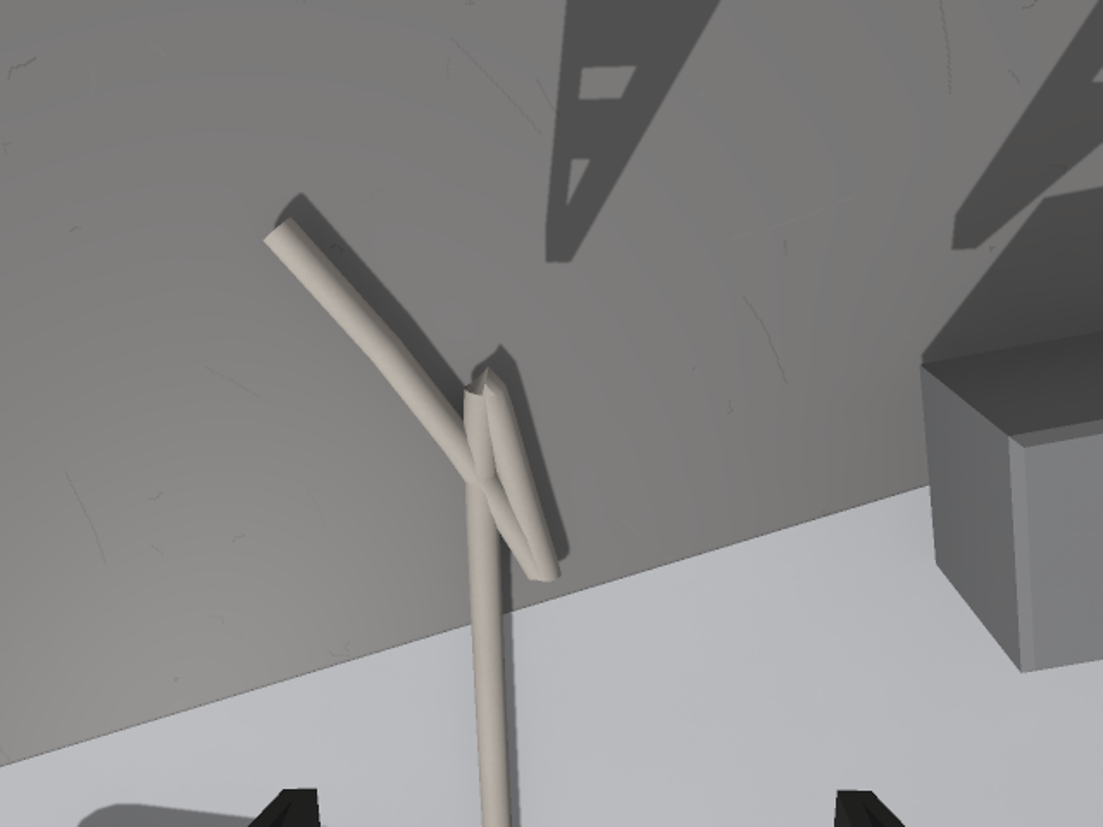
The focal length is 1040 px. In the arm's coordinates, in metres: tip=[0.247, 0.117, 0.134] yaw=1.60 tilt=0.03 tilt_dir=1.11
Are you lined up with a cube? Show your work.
Cube: at (1022, 493)
Spot straight below the gripper: (563, 535)
Gap right in the picture ≈ 0.065 m
Gap up in the picture ≈ 0.025 m
Picture right, in the arm's axes = (cos(yaw), sin(yaw)) = (cos(1.60), sin(1.60)) = (-0.029, 1.000)
Picture up, in the arm's axes = (-sin(yaw), cos(yaw)) = (-1.000, -0.029)
Move = gap right × picture right + gap up × picture up = 0.065 × (-0.029, 1.000) + 0.025 × (-1.000, -0.029) = (-0.027, 0.064) m
Goal = tip + move = (0.247, 0.117) + (-0.027, 0.064) = (0.220, 0.181) m
Length of the move = √((-0.027)² + 0.064²) = 0.069 m
Lined up (within 0.02 m)? 0.069 ≥ 0.02, so no
